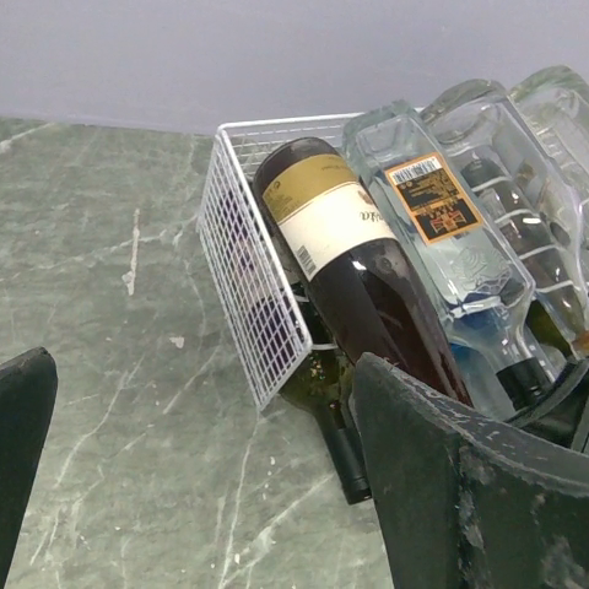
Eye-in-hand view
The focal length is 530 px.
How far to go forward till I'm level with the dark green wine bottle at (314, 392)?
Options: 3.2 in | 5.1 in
5.1 in
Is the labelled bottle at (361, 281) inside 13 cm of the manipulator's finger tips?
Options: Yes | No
No
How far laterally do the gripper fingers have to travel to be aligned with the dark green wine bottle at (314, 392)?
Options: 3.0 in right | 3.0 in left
3.0 in right
